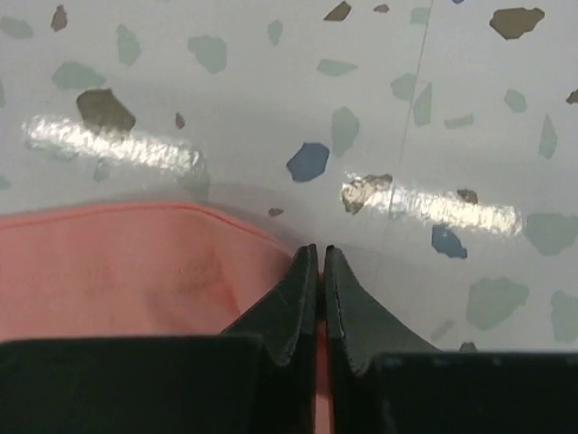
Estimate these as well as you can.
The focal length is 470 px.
As the crow flies, the pink cloth near (90, 280) to point (343, 104) is 10.5 cm.
The z-distance from the camera to the pink cloth near (90, 280) is 16.4 cm.
Relative to the camera, point (257, 56) sits at a depth of 16.0 cm.
Measured from the camera, point (230, 299) is 16.3 cm away.
The camera's distance to point (71, 143) comes out to 16.3 cm.
